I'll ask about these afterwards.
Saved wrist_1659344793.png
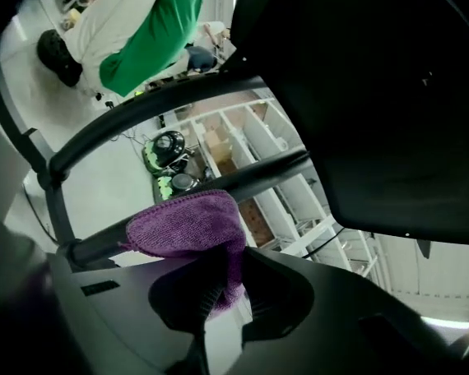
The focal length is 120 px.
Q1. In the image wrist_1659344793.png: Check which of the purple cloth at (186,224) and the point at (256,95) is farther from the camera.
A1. point at (256,95)

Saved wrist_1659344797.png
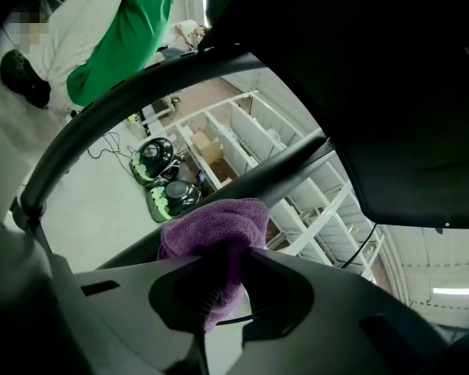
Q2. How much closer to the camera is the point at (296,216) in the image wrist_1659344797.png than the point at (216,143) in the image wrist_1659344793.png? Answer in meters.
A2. 0.17

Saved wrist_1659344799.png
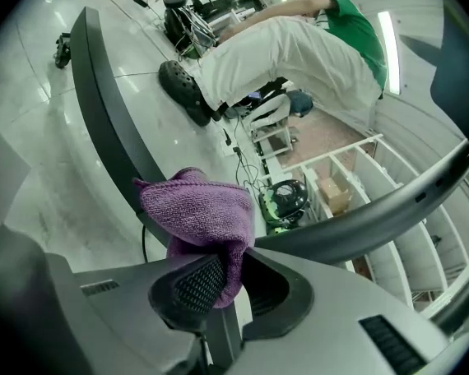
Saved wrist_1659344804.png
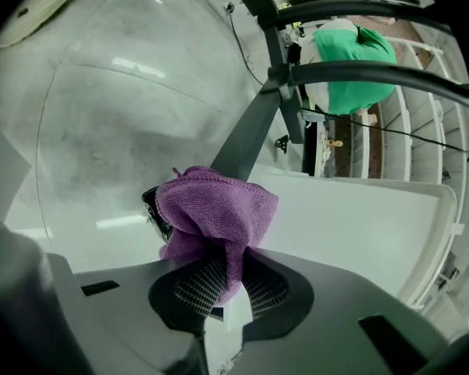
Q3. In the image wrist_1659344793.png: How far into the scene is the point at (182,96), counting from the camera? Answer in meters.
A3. 0.18

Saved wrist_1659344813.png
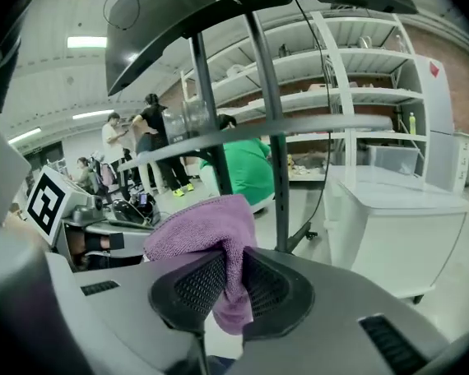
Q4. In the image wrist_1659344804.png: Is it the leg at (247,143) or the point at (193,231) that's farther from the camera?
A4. leg at (247,143)

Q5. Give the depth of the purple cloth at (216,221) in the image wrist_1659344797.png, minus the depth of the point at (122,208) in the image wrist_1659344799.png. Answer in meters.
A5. -0.07

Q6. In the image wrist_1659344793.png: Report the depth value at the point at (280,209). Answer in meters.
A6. 1.17

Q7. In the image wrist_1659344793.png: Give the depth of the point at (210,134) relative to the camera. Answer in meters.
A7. 1.30

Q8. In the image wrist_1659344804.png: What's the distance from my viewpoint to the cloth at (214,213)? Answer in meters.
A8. 0.09

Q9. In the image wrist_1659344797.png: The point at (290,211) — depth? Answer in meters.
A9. 1.11

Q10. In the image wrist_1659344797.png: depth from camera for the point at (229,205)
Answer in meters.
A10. 0.10

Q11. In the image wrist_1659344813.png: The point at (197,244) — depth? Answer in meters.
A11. 0.09

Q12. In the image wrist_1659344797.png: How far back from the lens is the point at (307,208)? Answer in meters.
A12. 1.52

